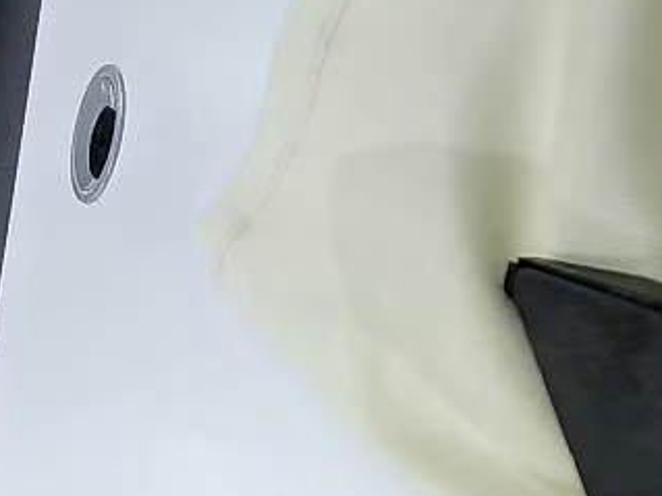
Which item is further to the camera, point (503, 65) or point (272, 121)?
point (272, 121)

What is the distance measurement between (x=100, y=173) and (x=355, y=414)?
0.23 m

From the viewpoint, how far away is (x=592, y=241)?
0.304 ft

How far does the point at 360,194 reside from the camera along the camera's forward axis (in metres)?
0.14

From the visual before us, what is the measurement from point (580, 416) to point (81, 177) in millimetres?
310

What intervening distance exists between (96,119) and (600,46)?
11.20 inches

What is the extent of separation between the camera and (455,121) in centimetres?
11.8

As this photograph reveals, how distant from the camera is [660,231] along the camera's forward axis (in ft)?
0.29

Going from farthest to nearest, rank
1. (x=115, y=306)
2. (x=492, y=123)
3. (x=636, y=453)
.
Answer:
(x=115, y=306) → (x=492, y=123) → (x=636, y=453)

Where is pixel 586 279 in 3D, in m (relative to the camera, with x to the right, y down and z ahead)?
(0.032, 0.004, 0.084)

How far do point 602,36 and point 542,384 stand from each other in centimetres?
5.1

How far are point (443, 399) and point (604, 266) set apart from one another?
1.44 inches

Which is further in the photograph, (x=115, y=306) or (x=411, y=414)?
(x=115, y=306)

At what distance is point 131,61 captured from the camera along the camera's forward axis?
294 millimetres

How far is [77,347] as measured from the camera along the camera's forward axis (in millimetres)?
298

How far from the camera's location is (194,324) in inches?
7.77

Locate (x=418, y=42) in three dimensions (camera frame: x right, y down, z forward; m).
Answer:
(0.017, -0.041, 0.130)

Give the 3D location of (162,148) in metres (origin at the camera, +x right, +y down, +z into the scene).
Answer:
(-0.067, -0.040, 0.244)

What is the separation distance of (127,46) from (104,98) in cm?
3.3

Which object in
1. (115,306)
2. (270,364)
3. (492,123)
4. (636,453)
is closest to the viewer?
(636,453)

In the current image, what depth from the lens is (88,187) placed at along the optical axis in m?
0.32

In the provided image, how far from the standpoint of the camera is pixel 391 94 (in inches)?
5.27
